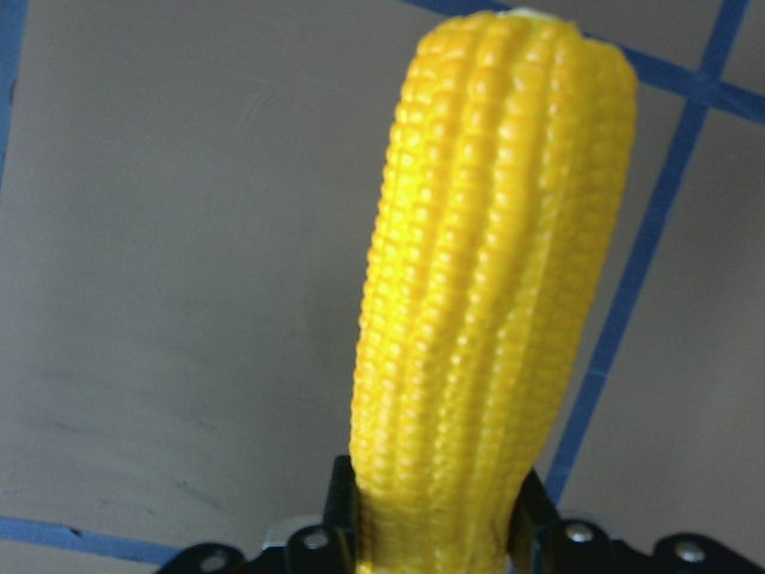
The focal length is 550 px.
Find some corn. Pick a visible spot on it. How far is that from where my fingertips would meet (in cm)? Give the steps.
Where the fingertips would meet: at (428, 487), depth ~ 16.0 cm
Corn: at (510, 134), depth ~ 10.3 cm
Forward = object depth - fingertip depth = 10.3 - 16.0 = -5.7 cm
Right of the fingertips ~ 1.1 cm
Down from the fingertips ~ -8.7 cm
Distance = sqrt(forward**2 + right**2 + down**2) = sqrt((-5.7)**2 + 1.1**2 + (-8.7)**2) = 10.5 cm
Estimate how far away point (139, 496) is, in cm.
22.4
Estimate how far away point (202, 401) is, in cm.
21.7
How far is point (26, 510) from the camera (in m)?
0.221
